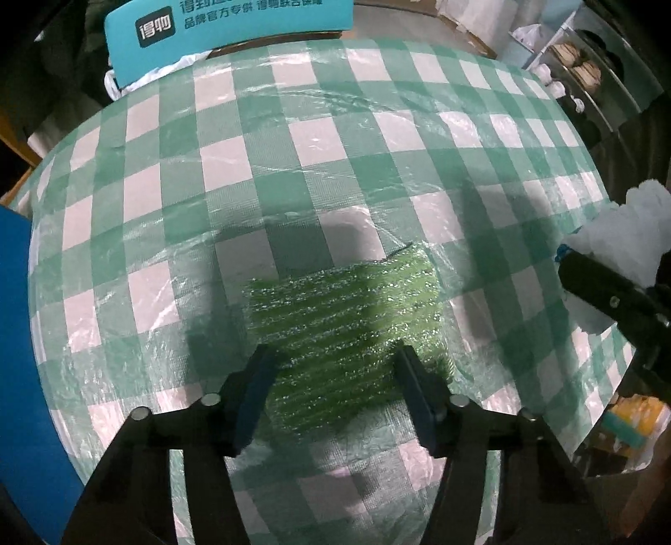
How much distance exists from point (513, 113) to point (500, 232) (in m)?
0.147

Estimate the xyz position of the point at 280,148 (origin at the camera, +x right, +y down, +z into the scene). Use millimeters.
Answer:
(-33, -82, 140)

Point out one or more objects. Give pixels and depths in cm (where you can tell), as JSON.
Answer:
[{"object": "worktop", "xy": [319, 138], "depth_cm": 14.4}, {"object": "blue panel", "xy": [24, 356]}, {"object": "green scrubbing cloth", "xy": [348, 322], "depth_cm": 12.3}]

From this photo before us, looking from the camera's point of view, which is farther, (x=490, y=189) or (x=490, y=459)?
(x=490, y=189)

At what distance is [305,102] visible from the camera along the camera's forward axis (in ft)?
0.470

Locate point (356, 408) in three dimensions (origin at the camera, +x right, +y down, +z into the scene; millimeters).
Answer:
(11, 64, 120)

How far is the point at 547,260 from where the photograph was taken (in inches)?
6.14

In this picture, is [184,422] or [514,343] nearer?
[184,422]

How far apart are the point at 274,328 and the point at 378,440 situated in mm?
83

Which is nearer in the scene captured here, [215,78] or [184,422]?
[184,422]

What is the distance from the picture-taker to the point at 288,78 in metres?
0.140

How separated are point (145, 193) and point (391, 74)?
0.656 feet

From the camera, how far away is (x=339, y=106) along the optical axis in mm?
147

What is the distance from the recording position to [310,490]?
109 mm

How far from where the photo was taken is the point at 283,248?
134 millimetres

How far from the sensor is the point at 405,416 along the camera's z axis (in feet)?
0.406

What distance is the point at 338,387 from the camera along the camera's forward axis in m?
0.118

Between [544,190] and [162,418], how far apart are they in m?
0.299
